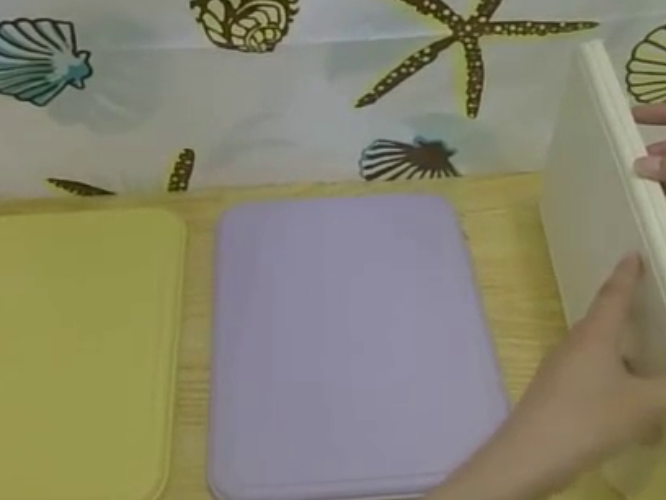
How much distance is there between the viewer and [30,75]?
67.4cm

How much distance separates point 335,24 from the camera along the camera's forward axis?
65.1cm

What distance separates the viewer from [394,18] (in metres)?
0.650

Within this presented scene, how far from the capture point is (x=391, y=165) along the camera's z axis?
0.804m

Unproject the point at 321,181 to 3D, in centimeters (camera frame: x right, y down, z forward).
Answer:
(-1.1, -7.1, 81.1)

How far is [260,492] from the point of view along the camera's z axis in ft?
2.036

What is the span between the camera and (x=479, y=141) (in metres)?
0.786

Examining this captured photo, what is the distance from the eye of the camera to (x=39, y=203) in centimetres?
80.1

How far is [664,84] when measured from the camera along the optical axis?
2.440ft

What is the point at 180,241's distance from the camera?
2.535 ft
